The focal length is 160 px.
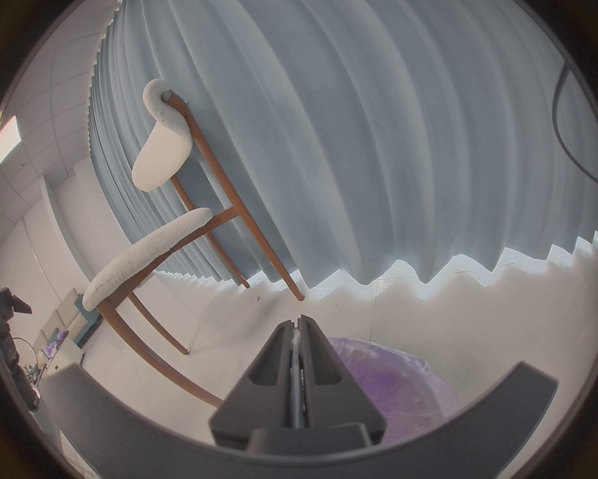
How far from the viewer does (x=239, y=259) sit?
727 mm

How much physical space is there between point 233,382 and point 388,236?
0.620 metres

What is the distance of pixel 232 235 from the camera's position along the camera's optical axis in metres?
0.664

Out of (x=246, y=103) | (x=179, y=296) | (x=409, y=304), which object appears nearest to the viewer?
(x=246, y=103)

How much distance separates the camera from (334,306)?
0.475m

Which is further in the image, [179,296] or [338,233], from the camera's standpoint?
[179,296]

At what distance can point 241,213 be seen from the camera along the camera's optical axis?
1.355 feet

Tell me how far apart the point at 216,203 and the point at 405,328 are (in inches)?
27.86

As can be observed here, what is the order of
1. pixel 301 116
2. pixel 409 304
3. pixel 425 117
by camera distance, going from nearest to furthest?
pixel 425 117, pixel 301 116, pixel 409 304

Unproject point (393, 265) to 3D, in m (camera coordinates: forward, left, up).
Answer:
(0.501, -0.324, -0.086)

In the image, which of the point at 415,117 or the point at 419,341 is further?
the point at 419,341

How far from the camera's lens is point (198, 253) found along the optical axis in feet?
2.694

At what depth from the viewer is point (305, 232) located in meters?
0.486

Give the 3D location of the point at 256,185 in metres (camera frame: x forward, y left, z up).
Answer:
(0.398, 0.109, 0.140)

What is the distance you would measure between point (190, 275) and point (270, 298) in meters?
0.997

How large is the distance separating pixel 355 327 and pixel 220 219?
0.462m

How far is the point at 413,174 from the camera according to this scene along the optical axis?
10.33 inches

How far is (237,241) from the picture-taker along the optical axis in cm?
67.8

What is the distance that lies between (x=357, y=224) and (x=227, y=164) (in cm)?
40.5

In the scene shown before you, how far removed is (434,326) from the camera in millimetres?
291

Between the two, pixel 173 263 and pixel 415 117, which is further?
pixel 173 263

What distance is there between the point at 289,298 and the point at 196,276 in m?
0.942

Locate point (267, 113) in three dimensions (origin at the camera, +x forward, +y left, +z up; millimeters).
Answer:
(340, 77, 319)
